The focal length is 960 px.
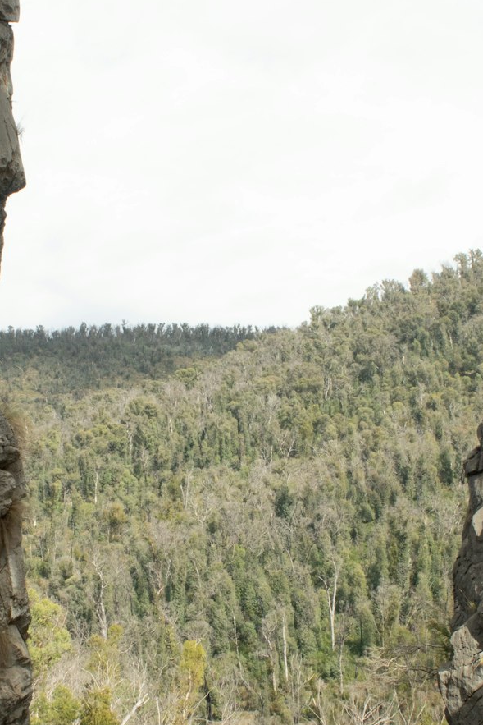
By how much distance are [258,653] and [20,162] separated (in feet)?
215

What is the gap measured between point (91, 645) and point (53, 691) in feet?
56.4

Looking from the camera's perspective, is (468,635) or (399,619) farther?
(399,619)

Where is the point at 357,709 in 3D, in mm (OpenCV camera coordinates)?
(5473, 16387, 44138)

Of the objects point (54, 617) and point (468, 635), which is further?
point (54, 617)

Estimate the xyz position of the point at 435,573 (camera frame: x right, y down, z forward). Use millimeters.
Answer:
(15843, 17192, 77114)

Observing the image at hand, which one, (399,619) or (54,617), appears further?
(399,619)

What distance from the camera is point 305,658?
236ft

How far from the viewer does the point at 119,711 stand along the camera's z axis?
120 ft

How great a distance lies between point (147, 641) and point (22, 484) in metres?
63.7

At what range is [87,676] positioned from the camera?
3730 centimetres

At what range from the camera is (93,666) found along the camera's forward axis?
125 feet

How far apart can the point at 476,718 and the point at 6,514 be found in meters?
11.0

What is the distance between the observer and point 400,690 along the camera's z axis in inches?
1848

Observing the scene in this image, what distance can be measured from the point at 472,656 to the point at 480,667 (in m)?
0.36

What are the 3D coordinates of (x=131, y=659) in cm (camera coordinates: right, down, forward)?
(-662, 1788, 5629)

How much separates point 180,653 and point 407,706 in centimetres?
1891

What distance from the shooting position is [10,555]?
33.4 ft

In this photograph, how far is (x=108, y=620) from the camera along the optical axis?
73.5 metres

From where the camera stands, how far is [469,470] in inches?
824

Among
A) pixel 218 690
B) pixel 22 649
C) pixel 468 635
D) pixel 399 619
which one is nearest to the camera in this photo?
pixel 22 649

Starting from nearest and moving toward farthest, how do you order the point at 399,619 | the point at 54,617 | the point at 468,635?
the point at 468,635 < the point at 54,617 < the point at 399,619

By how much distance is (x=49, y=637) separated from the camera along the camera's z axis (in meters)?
31.5
